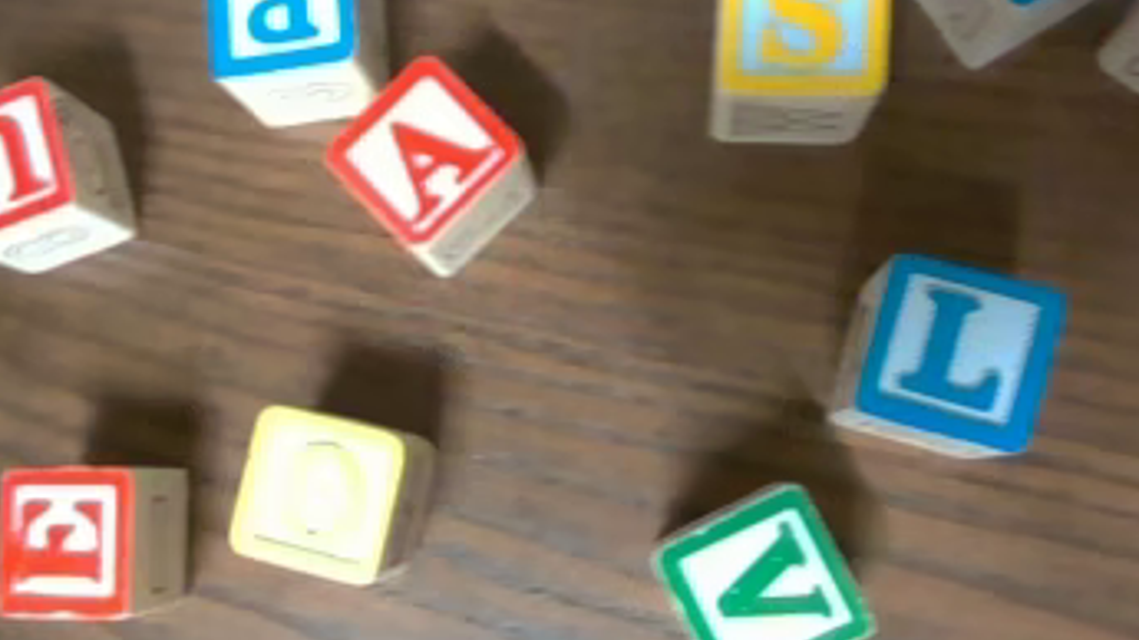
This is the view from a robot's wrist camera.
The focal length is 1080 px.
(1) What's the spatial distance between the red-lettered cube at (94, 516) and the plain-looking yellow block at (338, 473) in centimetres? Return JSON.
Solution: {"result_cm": 5.2}
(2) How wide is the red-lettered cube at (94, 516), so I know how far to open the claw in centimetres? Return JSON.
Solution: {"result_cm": 3.8}
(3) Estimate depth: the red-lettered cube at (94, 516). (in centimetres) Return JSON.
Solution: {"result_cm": 21.6}
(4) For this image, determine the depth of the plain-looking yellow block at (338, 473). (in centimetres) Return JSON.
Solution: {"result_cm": 20.7}
